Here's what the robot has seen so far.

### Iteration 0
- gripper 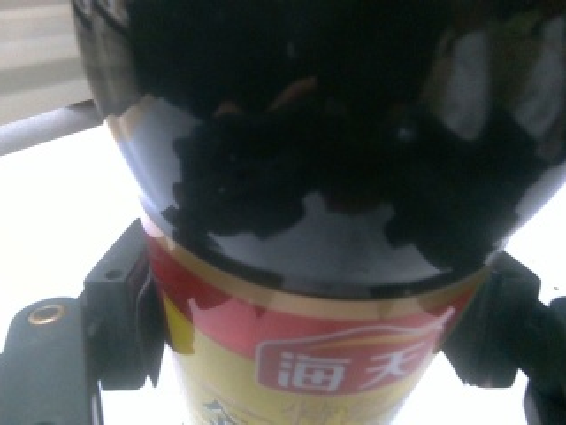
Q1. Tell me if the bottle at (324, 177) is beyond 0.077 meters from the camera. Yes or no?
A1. no


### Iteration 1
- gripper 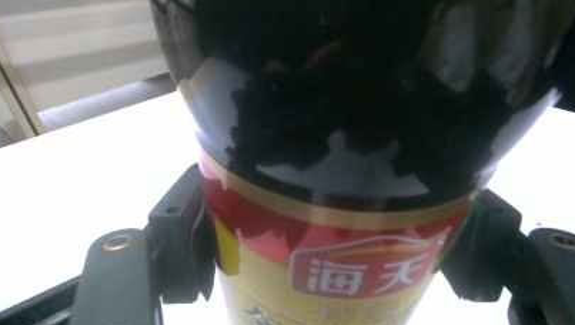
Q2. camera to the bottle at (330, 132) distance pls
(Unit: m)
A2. Maybe 0.031 meters.

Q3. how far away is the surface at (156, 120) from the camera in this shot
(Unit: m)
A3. It's about 0.353 meters away.

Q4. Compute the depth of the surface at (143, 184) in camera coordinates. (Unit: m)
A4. Maybe 0.238 meters.


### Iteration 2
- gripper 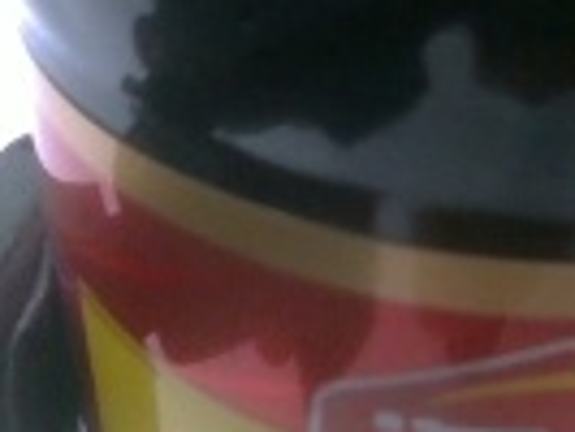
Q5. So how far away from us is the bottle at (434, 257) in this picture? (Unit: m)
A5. Its depth is about 0.038 meters.

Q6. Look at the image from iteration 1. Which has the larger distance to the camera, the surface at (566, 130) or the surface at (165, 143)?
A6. My answer is the surface at (566, 130).

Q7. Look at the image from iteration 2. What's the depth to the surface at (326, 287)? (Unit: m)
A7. 0.040 meters, roughly.

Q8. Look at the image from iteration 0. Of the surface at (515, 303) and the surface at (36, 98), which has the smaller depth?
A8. It looks like the surface at (515, 303) is nearer.

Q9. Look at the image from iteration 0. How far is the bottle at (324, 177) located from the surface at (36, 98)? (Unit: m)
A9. ~1.540 meters

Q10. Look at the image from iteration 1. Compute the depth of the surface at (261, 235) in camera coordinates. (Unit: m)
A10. Looks like 0.044 meters.

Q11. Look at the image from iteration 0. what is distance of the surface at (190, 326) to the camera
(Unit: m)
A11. The camera is 0.063 meters from the surface at (190, 326).

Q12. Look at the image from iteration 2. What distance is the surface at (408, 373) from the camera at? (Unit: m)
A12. Its depth is about 0.042 meters.

